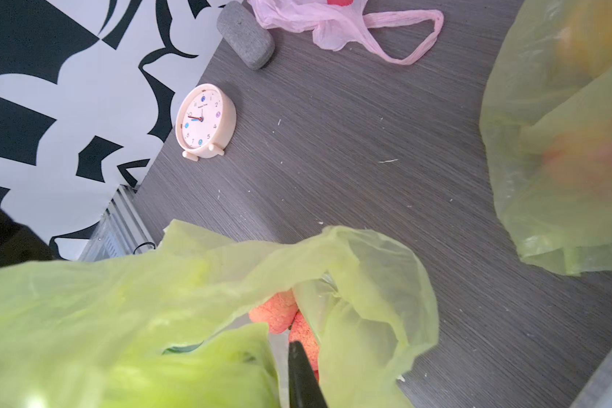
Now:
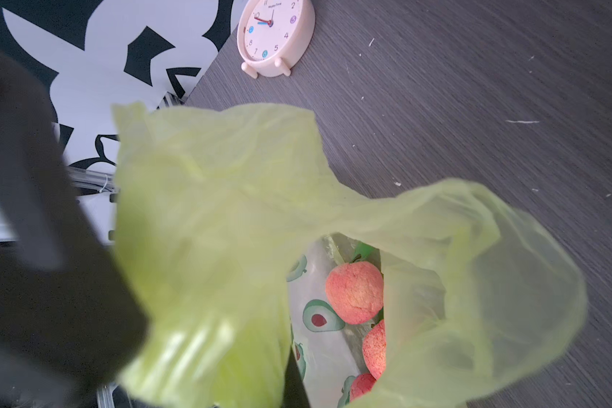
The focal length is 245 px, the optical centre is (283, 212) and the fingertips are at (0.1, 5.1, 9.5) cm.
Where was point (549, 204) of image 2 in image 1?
[420, 214]
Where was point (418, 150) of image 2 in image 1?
[329, 194]
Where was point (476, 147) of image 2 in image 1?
[366, 184]
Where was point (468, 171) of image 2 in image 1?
[364, 202]
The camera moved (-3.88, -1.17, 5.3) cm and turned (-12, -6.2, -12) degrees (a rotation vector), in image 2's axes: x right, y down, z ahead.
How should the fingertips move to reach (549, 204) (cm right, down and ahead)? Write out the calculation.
Match in image 1: (420, 214)
Lens distortion: small
With the camera's turn undone = (420, 214) rotated by (12, 6.2, 12) degrees = (460, 195)
Parallax in x = 460 − 549 = -89 px
Pixels from centre = 460 − 283 = 177 px
Depth = (focal length × move right − pixels from centre × move ahead) / parallax = (245 × (-3.88) − 177 × 5.3) / (-89) = (-950.6 − 938.1) / (-89) = -1888.7 / (-89) = 21.2 cm
Right of the camera = (x − centre x) × depth / focal length = (549 − 283) × 21.2 / 245 = 23.0 cm
Down from the camera = (y − centre y) × depth / focal length = (204 − 212) × 21.2 / 245 = -0.7 cm
From the fingertips = (right, down, depth) − fingertips = (23.0, -0.7, 21.2) − (0.1, 5.1, 9.5) = (22.9, -5.8, 11.7) cm
Is that point where the fingertips would close? no
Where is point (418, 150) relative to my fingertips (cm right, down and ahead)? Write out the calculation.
Match in image 1: (329, 194)
Lens distortion: small
With the camera's turn undone = (329, 194) rotated by (12, 6.2, 12) degrees = (368, 154)
Parallax in x = 368 − 418 = -50 px
Pixels from centre = 368 − 283 = 85 px
Depth = (focal length × move right − pixels from centre × move ahead) / parallax = (245 × (-3.88) − 85 × 5.3) / (-50) = (-950.6 − 450.5) / (-50) = -1401.1 / (-50) = 28.0 cm
Right of the camera ≈ 15.5 cm
Down from the camera ≈ -6.6 cm
From the fingertips = (right, down, depth) − fingertips = (15.5, -6.6, 28.0) − (0.1, 5.1, 9.5) = (15.4, -11.7, 18.5) cm
Is that point where the fingertips would close? no
